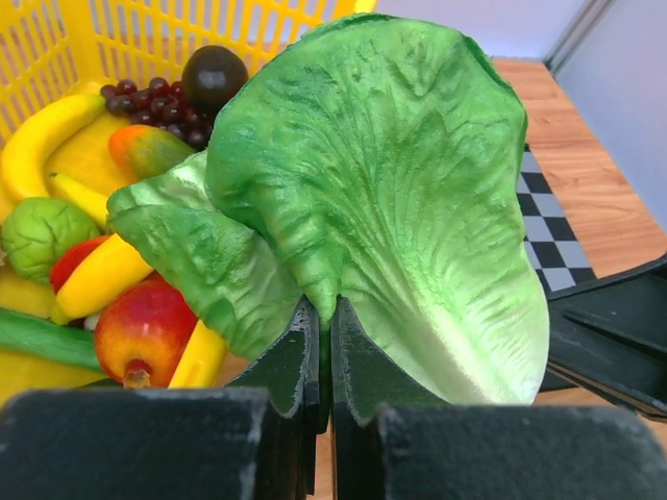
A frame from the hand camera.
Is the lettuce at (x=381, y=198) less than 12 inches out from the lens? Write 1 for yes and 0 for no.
1
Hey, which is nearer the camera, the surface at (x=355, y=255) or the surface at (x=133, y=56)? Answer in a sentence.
Between the surface at (x=133, y=56) and the surface at (x=355, y=255), the nearer to the camera turns out to be the surface at (x=355, y=255).
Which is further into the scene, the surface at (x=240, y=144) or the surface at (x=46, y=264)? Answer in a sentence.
In this photo, of the surface at (x=240, y=144) and the surface at (x=46, y=264), the more distant one is the surface at (x=46, y=264).
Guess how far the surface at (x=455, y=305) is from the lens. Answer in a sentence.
The camera is separated from the surface at (x=455, y=305) by 5.8 inches.
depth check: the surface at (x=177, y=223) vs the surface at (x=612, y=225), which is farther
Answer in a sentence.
In this photo, of the surface at (x=177, y=223) and the surface at (x=612, y=225), the more distant one is the surface at (x=612, y=225).
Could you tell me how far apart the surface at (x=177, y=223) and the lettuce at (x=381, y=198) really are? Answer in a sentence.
The distance separating the surface at (x=177, y=223) and the lettuce at (x=381, y=198) is roughly 2.4 inches.
